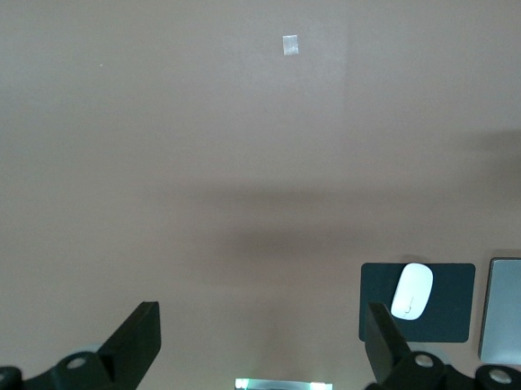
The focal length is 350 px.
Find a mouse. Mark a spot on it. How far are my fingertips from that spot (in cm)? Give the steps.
Where the fingertips would meet: pixel (263, 310), depth: about 16.4 cm
Mouse: pixel (417, 278), depth: about 62.1 cm
Forward = object depth - fingertip depth = 62.1 - 16.4 = 45.7 cm
Right of the fingertips: about 24.8 cm
Down from the fingertips: about 11.7 cm
Distance = sqrt(forward^2 + right^2 + down^2) = sqrt(45.7^2 + 24.8^2 + 11.7^2) = 53.3 cm
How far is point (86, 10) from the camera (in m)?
0.572
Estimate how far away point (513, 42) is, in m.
0.553
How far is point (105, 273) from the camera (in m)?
0.665
